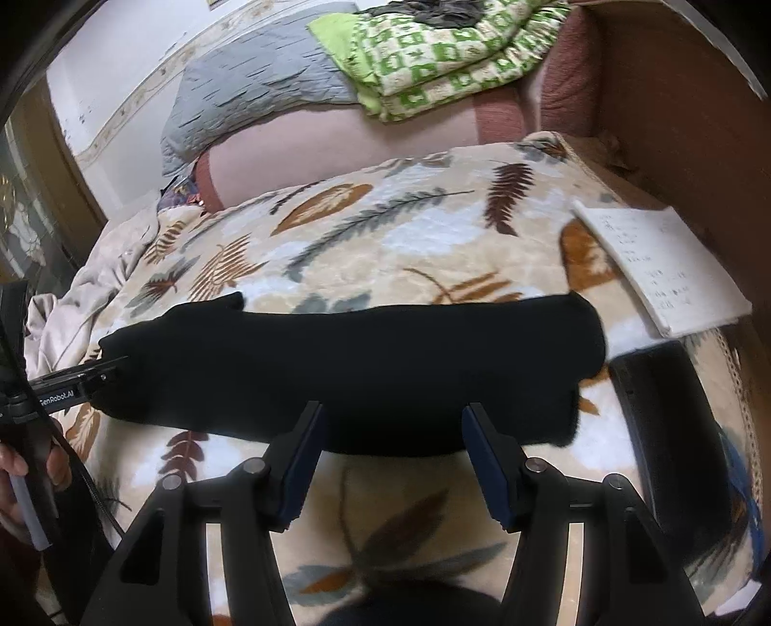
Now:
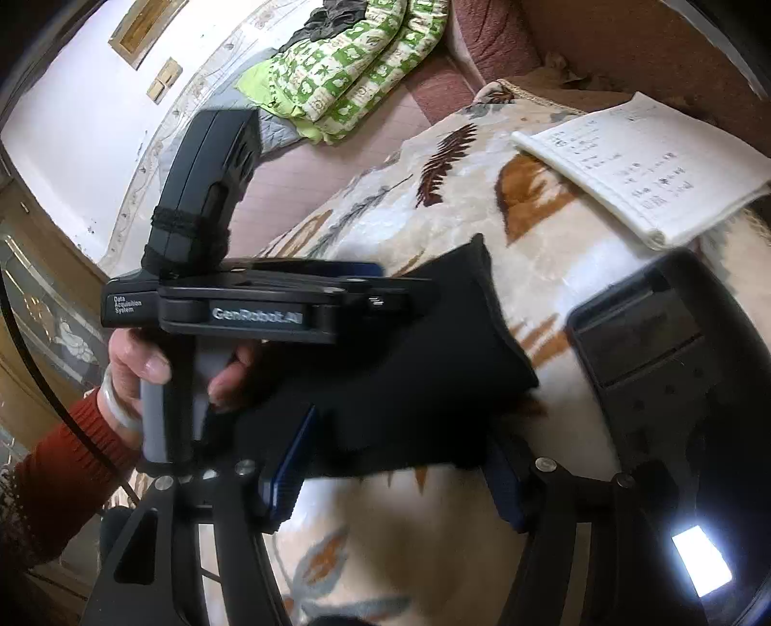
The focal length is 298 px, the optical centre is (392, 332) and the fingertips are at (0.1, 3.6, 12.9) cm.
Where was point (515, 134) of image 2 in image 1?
[576, 201]
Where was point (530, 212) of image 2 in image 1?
[584, 275]
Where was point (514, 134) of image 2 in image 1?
[575, 201]
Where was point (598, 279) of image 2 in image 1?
[627, 342]
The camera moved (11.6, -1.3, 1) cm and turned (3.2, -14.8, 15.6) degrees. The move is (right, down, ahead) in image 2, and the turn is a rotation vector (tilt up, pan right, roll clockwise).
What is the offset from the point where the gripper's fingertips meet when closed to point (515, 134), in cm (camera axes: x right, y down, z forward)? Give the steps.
Match in image 1: (576, 201)
Lens distortion: too large to triangulate
Estimated depth ≈ 21.1 cm
Right of the camera ≈ 11.2 cm
Down from the camera ≈ -18.2 cm
From the fingertips = (right, down, depth) - fingertips = (11.2, -18.2, 21.1) - (0.1, 3.6, 12.9) = (11.1, -21.8, 8.2) cm
Between the fingers? no
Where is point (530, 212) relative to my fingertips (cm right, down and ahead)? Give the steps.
Match in image 1: (584, 275)
Lens distortion: too large to triangulate
Estimated depth ≈ 16.7 cm
Right of the camera ≈ 8.9 cm
Down from the camera ≈ -7.8 cm
From the fingertips = (right, down, depth) - fingertips = (8.9, -7.8, 16.7) - (0.1, 3.6, 12.9) = (8.8, -11.4, 3.8) cm
Between the fingers? no
